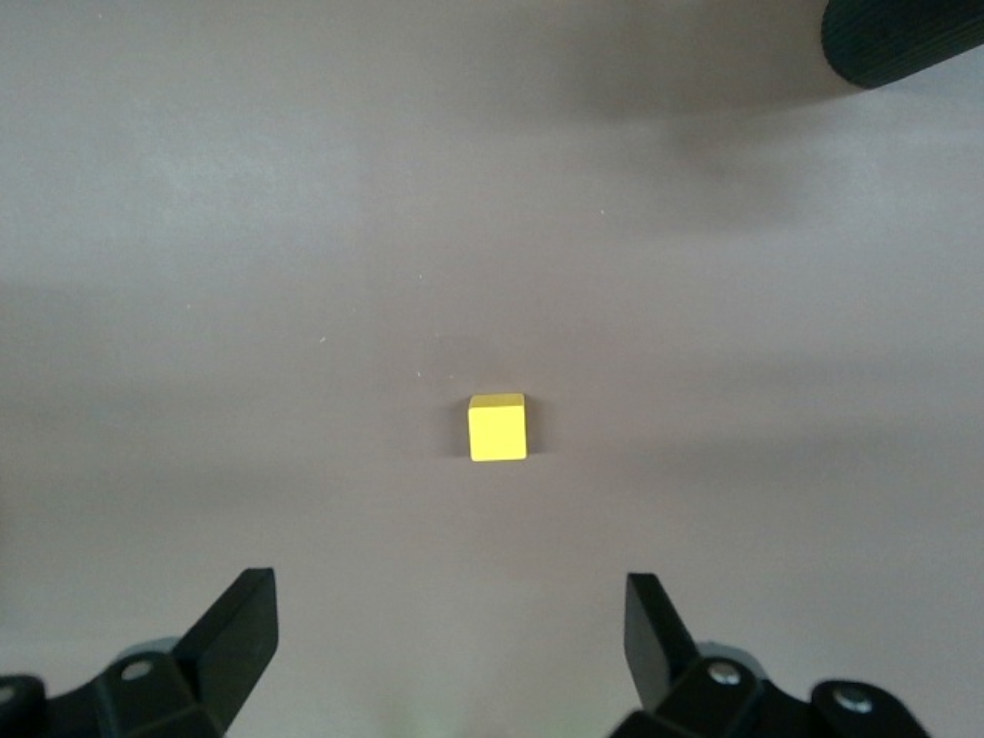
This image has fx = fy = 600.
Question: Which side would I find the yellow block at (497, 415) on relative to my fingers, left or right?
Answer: right

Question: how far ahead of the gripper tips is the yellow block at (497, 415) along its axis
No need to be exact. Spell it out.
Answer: three hundred fifty-seven millimetres

